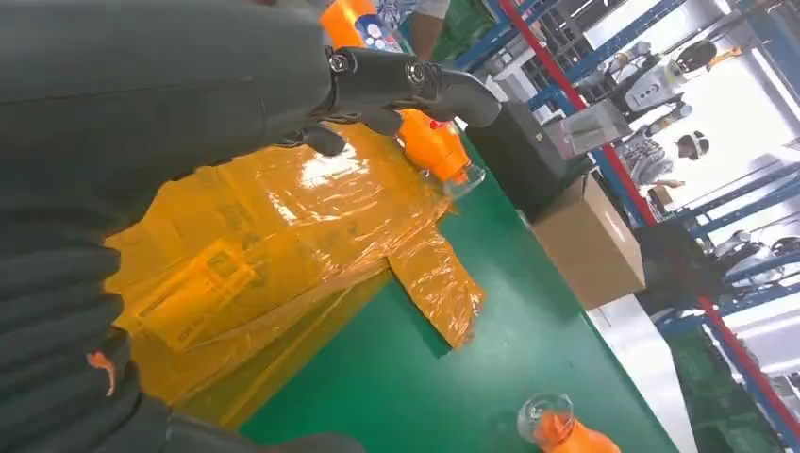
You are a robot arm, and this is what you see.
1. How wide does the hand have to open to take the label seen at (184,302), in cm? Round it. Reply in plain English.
The label seen at (184,302) is roughly 4 centimeters across.
